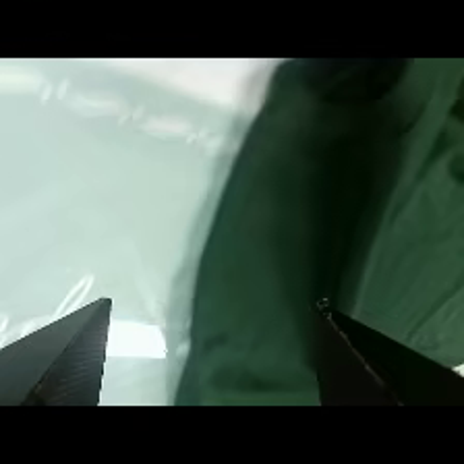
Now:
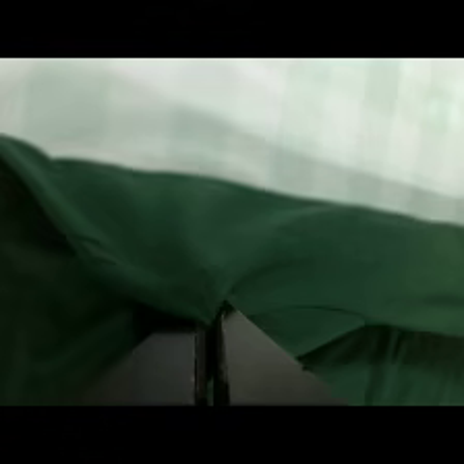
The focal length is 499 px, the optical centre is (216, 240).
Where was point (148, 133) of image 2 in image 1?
out of view
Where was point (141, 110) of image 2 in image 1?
out of view
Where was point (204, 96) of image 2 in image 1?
out of view
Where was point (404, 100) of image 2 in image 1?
out of view
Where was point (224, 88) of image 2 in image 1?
out of view
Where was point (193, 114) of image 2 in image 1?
out of view
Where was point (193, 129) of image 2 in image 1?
out of view
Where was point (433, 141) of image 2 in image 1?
out of view
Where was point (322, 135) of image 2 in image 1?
out of view
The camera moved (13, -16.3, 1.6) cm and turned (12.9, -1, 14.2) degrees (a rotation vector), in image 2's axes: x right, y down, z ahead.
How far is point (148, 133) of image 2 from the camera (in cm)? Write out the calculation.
Same point in image 1: out of view, so can't triangulate
Depth by eye ≈ 26.8 cm
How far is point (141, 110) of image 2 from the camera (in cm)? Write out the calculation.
Same point in image 1: out of view, so can't triangulate
Depth by eye ≈ 26.5 cm
